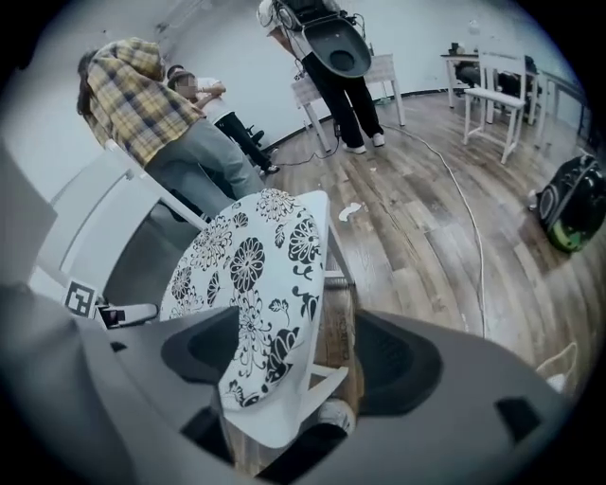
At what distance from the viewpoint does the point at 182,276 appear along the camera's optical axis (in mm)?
299

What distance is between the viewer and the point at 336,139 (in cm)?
136.1

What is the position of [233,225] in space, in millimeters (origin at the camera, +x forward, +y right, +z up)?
(291, -149, 34)

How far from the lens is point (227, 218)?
314 millimetres

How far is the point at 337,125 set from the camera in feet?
3.008

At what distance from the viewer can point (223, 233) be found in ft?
0.977

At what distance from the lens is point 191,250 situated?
327 mm

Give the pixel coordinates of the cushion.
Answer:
(247,283)

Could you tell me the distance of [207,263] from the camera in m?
0.277

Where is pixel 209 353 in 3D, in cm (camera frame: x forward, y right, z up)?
(5.3, -4.6, -5.7)

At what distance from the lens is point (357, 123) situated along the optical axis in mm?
868
